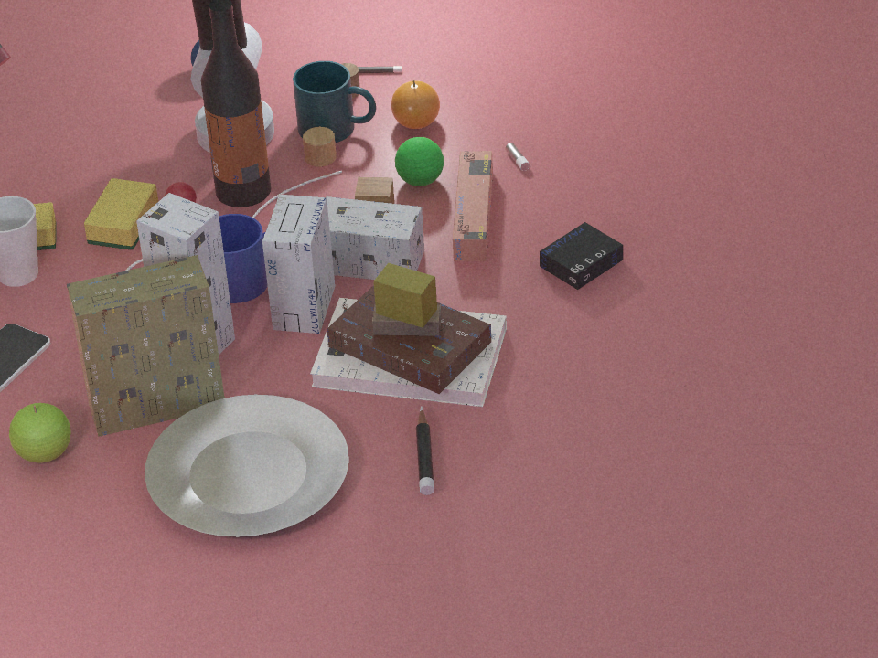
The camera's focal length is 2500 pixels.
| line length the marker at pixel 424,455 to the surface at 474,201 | 0.47 m. |
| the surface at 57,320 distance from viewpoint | 3.22 m. |
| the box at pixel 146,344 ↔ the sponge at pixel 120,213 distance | 0.39 m. |
